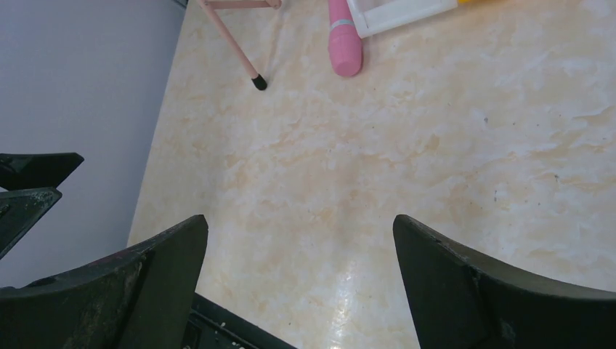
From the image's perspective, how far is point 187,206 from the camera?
0.62 metres

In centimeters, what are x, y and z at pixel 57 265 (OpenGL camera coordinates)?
(-56.5, -19.9, -70.0)

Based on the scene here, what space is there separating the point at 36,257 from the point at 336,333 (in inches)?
26.32

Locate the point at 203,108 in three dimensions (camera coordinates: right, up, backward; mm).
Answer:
(-220, 143, -660)

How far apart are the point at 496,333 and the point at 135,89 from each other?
2.948 ft

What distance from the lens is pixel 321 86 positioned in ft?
1.56

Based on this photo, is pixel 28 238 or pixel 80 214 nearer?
pixel 28 238

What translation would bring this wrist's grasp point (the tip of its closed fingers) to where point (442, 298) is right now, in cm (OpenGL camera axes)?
(4.6, -1.7, 5.2)

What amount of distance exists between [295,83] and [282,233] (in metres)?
0.24

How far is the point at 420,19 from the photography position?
0.40 metres

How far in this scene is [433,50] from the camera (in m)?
0.38

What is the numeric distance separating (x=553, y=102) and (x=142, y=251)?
0.36 m

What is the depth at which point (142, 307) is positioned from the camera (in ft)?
0.29

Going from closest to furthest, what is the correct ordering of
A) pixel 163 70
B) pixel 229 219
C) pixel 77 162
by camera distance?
1. pixel 77 162
2. pixel 229 219
3. pixel 163 70

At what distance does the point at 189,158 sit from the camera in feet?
2.14

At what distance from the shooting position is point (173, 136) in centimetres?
71.1

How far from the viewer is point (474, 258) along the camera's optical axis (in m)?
0.09

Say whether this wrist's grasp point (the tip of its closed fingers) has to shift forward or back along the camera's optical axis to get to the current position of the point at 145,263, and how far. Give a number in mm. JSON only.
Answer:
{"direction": "back", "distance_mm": 59}

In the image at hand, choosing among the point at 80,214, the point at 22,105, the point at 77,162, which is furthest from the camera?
the point at 80,214

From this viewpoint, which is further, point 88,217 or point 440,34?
point 88,217

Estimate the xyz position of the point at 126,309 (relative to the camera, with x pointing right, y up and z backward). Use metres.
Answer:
(-0.047, -0.035, -0.081)

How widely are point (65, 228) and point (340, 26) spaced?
717mm

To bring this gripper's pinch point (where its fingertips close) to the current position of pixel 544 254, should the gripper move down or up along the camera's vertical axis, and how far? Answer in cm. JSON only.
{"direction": "down", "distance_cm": 4.8}

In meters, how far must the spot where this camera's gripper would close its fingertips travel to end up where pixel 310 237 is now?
0.29

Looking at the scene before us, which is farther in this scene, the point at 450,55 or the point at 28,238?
the point at 28,238

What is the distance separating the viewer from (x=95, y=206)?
73.3cm

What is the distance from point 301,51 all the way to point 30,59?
563 mm
